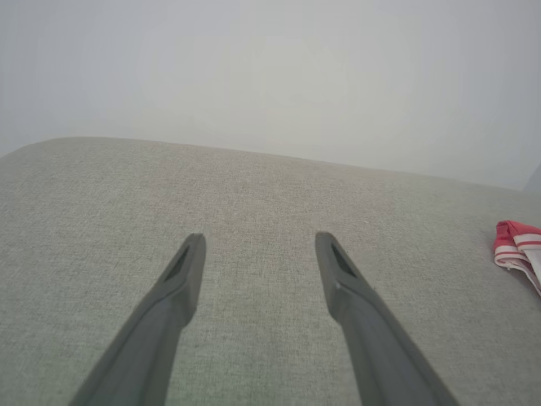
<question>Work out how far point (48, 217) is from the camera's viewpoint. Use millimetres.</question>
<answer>approximately 245 mm</answer>
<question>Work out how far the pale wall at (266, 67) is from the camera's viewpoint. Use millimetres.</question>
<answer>approximately 501 mm</answer>
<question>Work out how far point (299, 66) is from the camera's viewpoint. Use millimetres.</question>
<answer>approximately 502 mm</answer>
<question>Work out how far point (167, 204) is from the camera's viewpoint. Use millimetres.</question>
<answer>approximately 274 mm</answer>
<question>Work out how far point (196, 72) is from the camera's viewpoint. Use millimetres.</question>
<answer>approximately 502 mm</answer>
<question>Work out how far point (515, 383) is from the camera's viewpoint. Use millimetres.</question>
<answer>approximately 173 mm</answer>
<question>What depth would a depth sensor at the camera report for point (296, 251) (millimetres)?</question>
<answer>approximately 237 mm</answer>
